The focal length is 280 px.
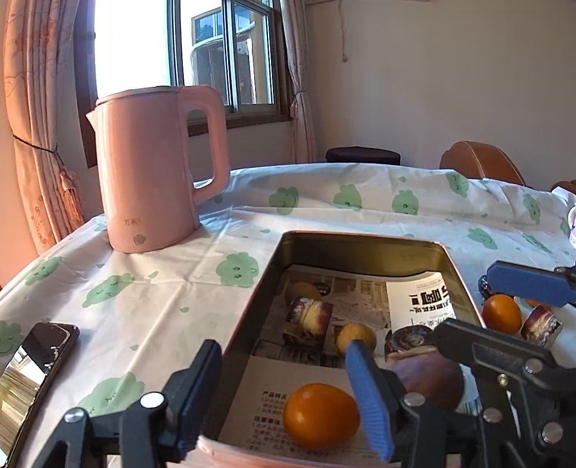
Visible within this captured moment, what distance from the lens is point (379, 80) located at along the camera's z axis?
213.8cm

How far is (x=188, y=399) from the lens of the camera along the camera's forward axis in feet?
0.239

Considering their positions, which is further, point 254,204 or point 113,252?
point 254,204

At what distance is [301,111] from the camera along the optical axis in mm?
2218

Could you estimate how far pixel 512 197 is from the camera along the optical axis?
15.66 inches

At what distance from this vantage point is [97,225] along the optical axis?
0.378 metres

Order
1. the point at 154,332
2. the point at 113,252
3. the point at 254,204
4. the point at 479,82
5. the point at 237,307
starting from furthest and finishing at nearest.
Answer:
1. the point at 479,82
2. the point at 254,204
3. the point at 113,252
4. the point at 237,307
5. the point at 154,332

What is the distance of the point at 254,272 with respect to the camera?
27.5 centimetres

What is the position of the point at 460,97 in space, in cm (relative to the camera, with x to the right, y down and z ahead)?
(148.0, -125.4, 188.6)

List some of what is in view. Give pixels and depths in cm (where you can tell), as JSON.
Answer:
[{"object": "phone", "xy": [26, 387]}, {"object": "worktop", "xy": [337, 218], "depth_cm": 38.4}, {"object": "kettle", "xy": [154, 168], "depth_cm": 31.5}, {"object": "tin", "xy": [413, 255], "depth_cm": 24.0}]

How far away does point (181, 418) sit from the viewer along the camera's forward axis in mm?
64

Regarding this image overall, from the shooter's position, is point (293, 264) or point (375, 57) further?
point (375, 57)

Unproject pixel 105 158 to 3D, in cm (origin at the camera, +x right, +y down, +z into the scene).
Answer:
(-22.5, -10.4, 28.9)

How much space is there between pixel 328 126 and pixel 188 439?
2687mm

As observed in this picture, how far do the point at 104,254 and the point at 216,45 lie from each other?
175.8 centimetres

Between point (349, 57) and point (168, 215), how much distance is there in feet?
8.263

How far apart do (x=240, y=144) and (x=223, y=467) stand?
1.785 meters

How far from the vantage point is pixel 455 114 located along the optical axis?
6.475 feet
